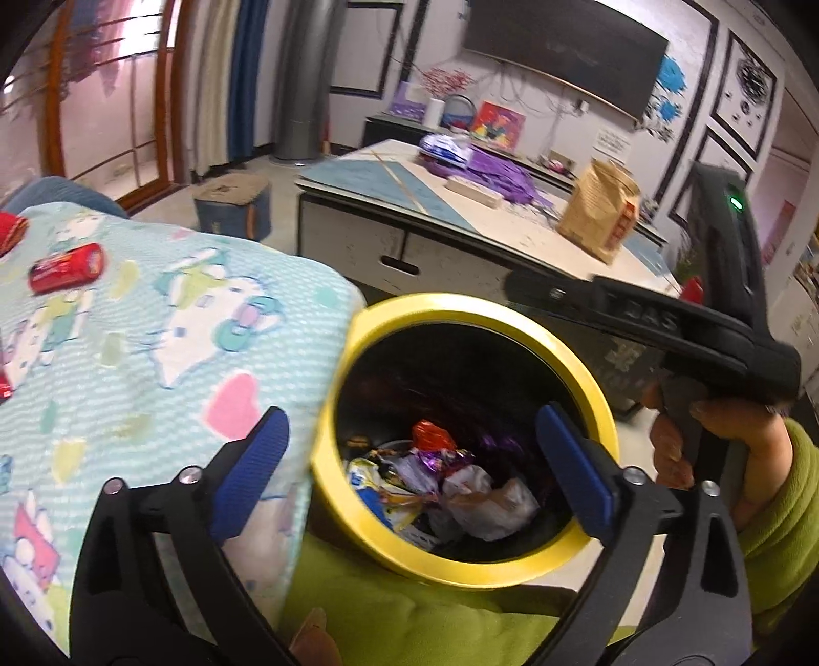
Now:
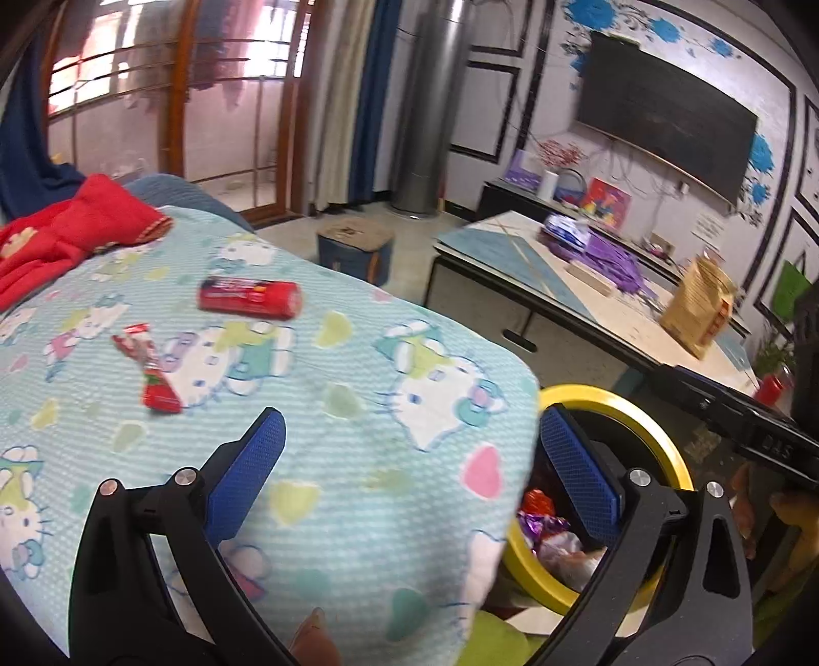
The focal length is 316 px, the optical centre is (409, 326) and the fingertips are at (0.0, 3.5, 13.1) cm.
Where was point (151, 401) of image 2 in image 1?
out of view
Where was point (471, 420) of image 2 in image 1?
[230, 345]
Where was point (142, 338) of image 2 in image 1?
out of view
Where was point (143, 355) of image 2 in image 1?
out of view
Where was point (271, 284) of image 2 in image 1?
[75, 250]
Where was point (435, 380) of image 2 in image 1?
[203, 306]
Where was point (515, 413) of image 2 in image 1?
[293, 329]
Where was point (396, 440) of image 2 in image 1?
[147, 380]
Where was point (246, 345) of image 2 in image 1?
[58, 316]
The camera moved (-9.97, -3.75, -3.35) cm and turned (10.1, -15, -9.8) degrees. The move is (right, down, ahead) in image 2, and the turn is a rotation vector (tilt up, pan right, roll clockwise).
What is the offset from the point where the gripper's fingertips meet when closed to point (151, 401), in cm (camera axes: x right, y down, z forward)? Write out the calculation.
Match in image 1: out of view, so can't triangulate
Depth by eye ≈ 14.7 cm
Right of the camera ≈ -16.5 cm
Down from the camera ≈ 4.8 cm
Offset = (right, down, depth) - fingertips = (-16.5, 4.8, 14.7) - (0.0, 3.5, 13.1) = (-16.5, 1.3, 1.6) cm
Between the fingers? no
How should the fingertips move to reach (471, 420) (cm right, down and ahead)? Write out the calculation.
Match in image 1: (230, 345)
Lens distortion: too large to triangulate
Depth by eye ≈ 20.3 cm
Right of the camera ≈ 4.2 cm
Down from the camera ≈ 6.3 cm
Offset = (right, down, depth) - fingertips = (4.2, 6.3, 20.3) - (0.0, 3.5, 13.1) = (4.2, 2.8, 7.2) cm
Between the fingers? no
